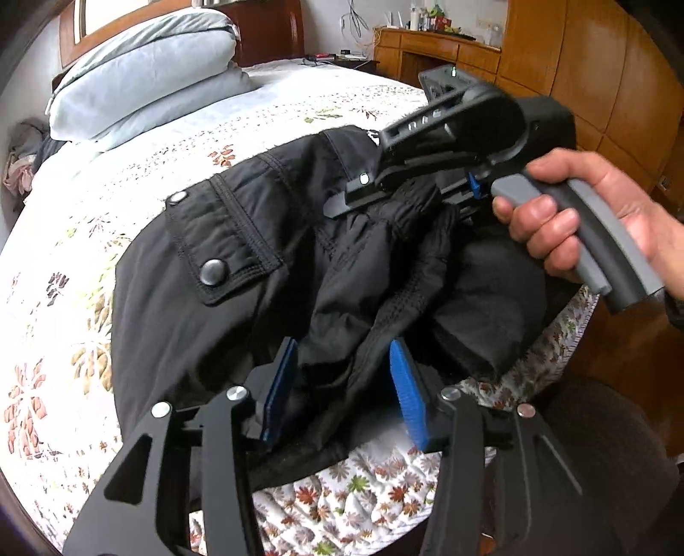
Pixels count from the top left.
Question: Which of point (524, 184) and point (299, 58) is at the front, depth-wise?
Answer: Point (524, 184).

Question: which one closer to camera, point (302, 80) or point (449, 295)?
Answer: Point (449, 295).

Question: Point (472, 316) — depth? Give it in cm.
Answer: 13.9 cm.

